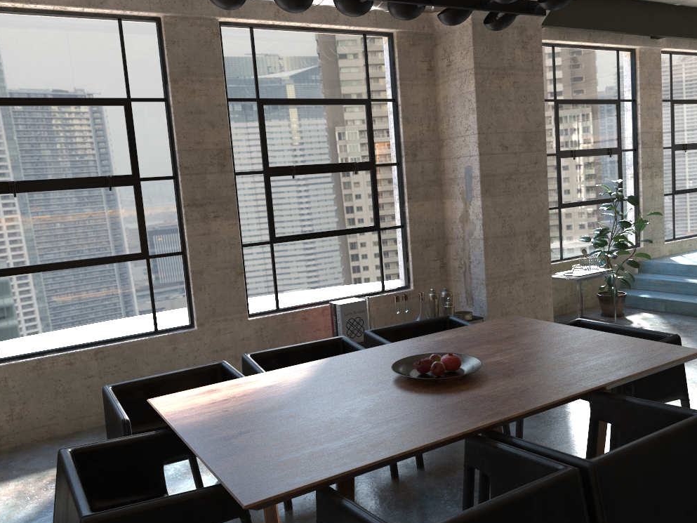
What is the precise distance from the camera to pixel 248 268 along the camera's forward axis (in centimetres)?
548

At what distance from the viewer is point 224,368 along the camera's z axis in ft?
11.8

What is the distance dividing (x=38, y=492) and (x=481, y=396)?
111 inches

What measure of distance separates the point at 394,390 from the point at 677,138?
7467 mm

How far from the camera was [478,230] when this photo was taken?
238 inches

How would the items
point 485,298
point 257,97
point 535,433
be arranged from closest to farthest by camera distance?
point 535,433 < point 257,97 < point 485,298

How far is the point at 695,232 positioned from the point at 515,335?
21.7 ft

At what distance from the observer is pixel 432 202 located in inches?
251

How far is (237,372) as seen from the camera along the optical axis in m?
3.46

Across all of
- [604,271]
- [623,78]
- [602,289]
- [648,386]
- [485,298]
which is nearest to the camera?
[648,386]

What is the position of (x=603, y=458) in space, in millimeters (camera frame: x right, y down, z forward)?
(838, 647, 2050)

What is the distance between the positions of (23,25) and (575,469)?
15.2ft

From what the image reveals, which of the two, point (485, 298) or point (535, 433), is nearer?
point (535, 433)

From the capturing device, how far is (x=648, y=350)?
313 centimetres

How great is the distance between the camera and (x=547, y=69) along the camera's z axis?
23.6ft

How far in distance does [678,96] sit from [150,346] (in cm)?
756

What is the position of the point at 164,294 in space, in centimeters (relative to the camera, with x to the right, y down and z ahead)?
(-152, 27, 513)

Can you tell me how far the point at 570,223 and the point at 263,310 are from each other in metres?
4.06

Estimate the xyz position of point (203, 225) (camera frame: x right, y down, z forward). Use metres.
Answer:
(-1.21, -0.30, 5.18)

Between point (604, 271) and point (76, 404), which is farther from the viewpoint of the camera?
point (604, 271)

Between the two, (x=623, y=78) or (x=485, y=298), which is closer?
(x=485, y=298)

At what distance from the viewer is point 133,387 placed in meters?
3.39

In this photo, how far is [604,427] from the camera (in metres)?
3.09
